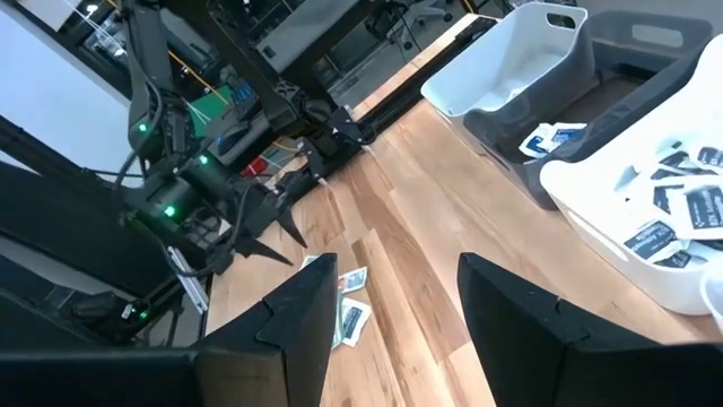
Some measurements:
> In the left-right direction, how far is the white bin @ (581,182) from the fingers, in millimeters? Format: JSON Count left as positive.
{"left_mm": -181}
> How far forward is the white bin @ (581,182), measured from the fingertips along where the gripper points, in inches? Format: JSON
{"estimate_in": 8.6}
